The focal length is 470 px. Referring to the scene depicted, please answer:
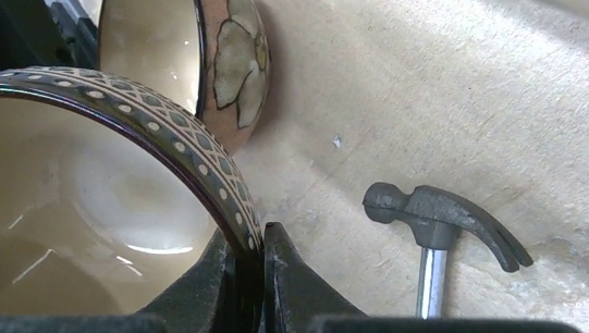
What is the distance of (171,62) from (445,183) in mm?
182

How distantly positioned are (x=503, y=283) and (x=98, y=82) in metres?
0.156

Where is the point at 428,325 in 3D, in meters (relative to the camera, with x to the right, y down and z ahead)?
(0.010, 0.012, 0.035)

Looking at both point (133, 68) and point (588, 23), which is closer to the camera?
point (588, 23)

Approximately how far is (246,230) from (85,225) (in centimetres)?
7.2

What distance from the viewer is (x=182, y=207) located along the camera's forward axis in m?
0.152

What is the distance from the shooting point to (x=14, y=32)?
0.185m

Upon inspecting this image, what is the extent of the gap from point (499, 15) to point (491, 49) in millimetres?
12

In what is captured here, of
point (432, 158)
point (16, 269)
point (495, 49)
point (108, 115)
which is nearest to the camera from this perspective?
point (108, 115)

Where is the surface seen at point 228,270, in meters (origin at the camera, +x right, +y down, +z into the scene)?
(-0.015, 0.023, 0.101)

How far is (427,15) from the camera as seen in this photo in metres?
0.196

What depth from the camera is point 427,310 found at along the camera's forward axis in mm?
190

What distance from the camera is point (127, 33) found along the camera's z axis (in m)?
0.285

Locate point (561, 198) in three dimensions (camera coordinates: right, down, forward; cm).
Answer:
(8.8, 1.1, 16.4)

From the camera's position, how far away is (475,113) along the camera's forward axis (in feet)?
0.604

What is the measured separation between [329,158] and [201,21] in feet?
0.298

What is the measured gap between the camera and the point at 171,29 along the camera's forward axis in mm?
283

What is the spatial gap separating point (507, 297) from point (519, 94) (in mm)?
74

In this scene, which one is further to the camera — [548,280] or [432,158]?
[432,158]

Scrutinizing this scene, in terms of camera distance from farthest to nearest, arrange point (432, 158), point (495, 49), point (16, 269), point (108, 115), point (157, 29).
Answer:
point (157, 29)
point (432, 158)
point (495, 49)
point (16, 269)
point (108, 115)

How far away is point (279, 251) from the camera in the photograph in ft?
0.372

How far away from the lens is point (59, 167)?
0.480 ft

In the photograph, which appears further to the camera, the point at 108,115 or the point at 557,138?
the point at 557,138
